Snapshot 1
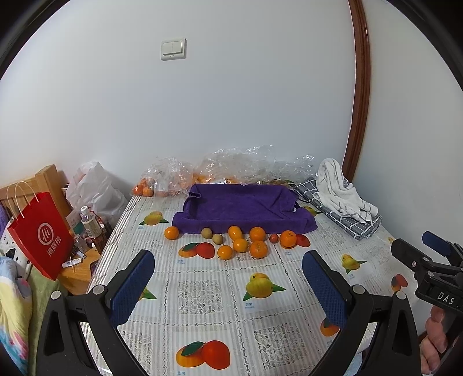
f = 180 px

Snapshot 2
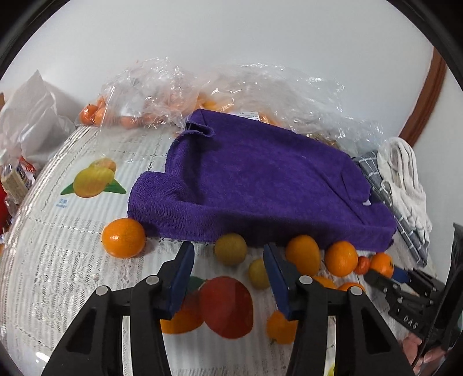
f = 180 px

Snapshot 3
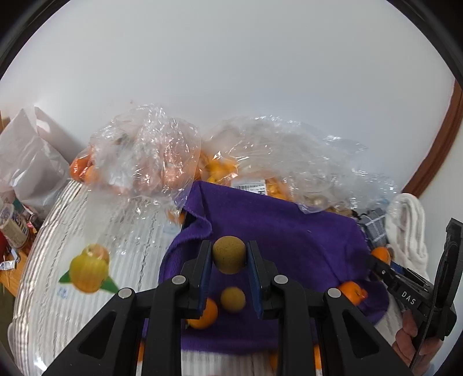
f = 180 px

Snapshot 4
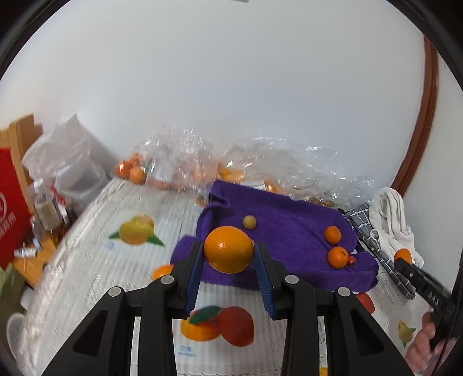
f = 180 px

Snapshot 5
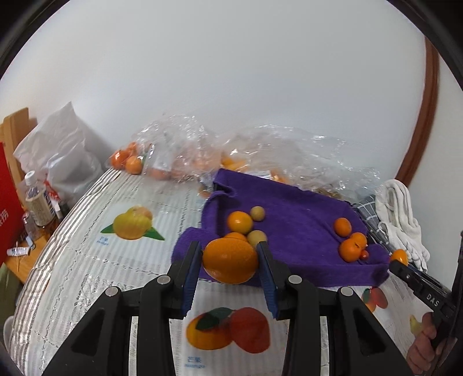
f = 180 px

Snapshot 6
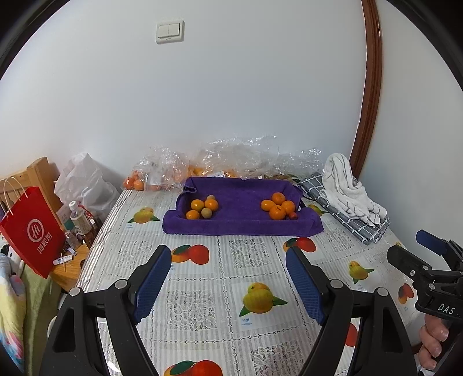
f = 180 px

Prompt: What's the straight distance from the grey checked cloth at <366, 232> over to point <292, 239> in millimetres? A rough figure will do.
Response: 230 mm

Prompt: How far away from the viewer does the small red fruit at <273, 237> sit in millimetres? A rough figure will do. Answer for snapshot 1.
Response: 420 mm

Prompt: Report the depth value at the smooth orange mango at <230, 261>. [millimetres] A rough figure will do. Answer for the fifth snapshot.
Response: 101 mm

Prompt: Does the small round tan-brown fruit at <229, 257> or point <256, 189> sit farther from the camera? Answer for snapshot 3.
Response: point <256, 189>

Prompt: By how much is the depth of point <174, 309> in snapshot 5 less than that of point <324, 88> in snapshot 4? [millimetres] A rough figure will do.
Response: 283 mm

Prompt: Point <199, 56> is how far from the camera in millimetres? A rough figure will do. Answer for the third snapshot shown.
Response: 210 mm

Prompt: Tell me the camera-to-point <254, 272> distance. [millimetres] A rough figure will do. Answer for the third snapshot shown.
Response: 87 mm

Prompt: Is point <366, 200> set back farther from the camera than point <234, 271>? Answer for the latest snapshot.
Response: yes

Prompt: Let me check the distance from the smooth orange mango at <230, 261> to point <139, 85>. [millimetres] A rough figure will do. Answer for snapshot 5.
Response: 438 mm

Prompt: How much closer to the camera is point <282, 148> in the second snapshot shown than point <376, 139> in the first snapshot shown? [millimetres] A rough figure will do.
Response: 253 mm

